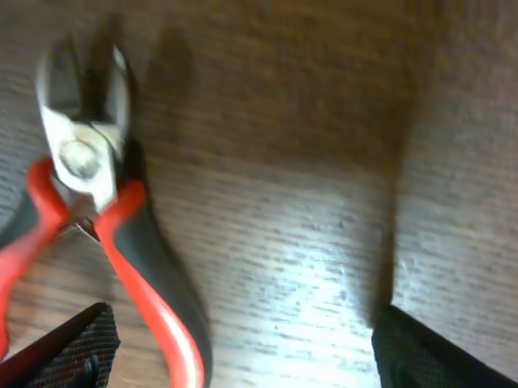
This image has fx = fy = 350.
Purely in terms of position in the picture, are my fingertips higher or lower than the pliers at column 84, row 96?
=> lower
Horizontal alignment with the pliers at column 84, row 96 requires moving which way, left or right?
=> left
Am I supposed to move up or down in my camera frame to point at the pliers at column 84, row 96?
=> up
